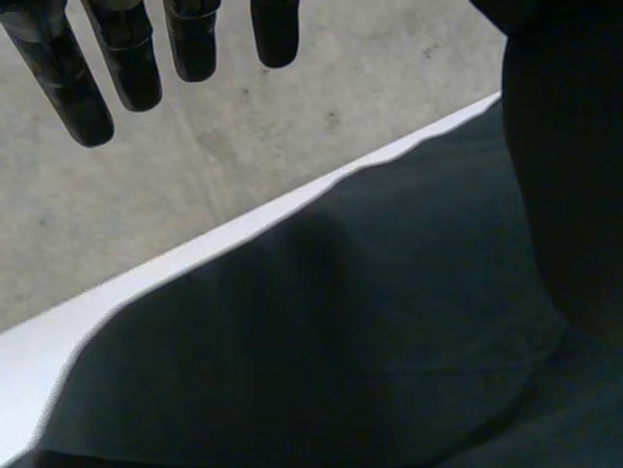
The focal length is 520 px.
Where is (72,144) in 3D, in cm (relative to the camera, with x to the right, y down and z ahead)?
(-29.0, -10.8, 61.6)

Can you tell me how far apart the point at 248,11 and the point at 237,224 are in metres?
0.283

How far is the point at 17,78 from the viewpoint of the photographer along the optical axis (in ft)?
1.898

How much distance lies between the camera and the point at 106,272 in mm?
652

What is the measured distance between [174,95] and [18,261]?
28.2 cm

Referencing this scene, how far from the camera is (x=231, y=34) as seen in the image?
2.251 feet

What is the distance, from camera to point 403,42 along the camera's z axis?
81.2 cm

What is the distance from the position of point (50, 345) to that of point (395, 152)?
519 mm

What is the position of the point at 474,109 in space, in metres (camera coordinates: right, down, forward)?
(0.259, -0.198, 0.839)

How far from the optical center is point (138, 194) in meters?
0.659

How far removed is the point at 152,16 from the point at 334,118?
0.936 ft

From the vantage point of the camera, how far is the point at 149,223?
671 mm

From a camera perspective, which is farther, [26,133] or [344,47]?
[344,47]

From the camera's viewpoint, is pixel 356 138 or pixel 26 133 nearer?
pixel 26 133

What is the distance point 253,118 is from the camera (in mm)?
717

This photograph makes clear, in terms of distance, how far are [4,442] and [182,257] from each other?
30.3 centimetres

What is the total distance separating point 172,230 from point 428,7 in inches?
20.72

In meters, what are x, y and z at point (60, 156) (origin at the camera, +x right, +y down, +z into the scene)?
(-0.302, -0.093, 0.610)

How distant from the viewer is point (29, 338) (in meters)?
0.557

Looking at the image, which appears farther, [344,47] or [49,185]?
[344,47]

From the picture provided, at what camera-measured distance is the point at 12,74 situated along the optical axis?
0.576 meters
